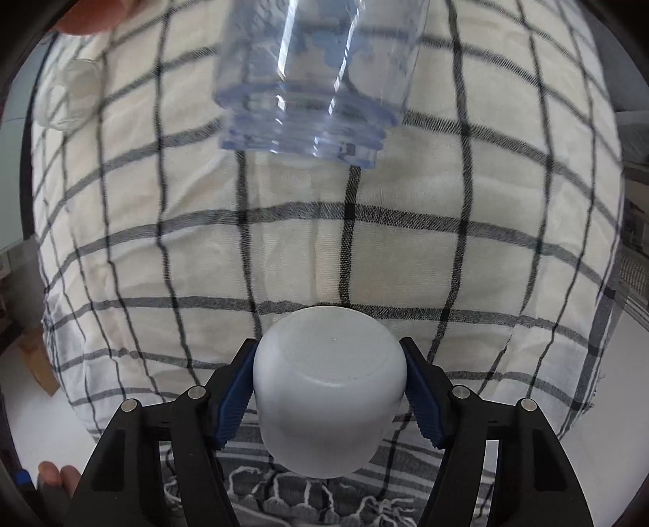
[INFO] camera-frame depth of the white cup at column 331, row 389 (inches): 2.9
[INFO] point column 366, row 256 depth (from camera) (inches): 4.6
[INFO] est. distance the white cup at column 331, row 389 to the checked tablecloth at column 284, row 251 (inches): 2.7
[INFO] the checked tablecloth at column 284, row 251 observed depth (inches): 4.6
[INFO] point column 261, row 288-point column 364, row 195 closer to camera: point column 364, row 195
